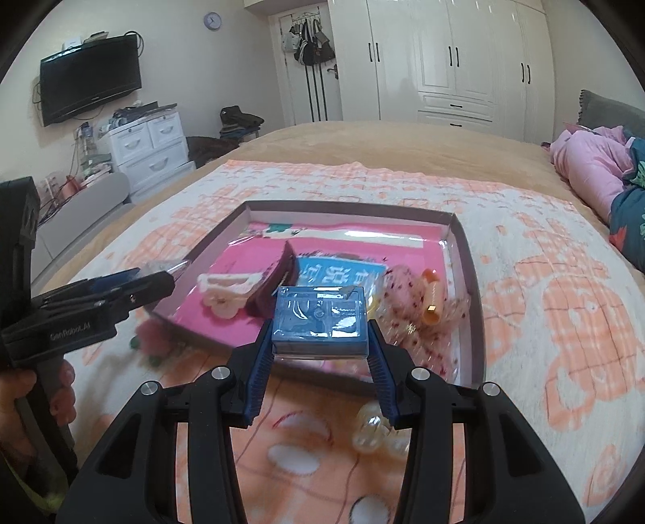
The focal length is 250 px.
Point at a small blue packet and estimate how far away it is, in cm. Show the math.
Position in the image: (319, 323)
Edge pixels: (273, 323), (366, 322)
Size in pixels = √((366 - 273)² + (323 - 322)²) = 93 px
Actual size ≈ 4.0 cm
Depth = focal length × actual size / size in pixels = 250 × 4.0 / 93 = 10.8 cm
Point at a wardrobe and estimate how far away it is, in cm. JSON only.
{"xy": [462, 77], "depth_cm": 157.3}
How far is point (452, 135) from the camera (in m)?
0.955
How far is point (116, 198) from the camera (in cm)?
95.8
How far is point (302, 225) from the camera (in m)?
0.354
